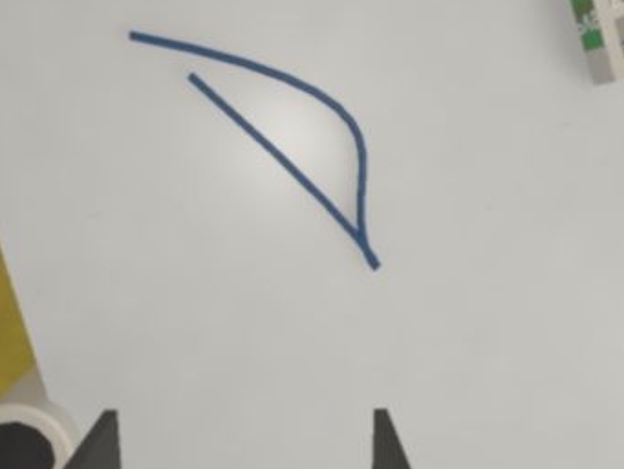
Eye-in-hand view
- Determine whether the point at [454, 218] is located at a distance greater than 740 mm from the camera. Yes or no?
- No
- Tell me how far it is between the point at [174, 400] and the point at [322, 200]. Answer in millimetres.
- I get 204 mm.
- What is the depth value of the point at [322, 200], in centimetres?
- About 38.3 cm from the camera.
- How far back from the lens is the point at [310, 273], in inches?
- The camera is 15.7 in from the point at [310, 273].
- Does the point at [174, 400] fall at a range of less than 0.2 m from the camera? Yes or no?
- No
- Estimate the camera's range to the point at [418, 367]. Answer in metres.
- Depth: 0.417 m.
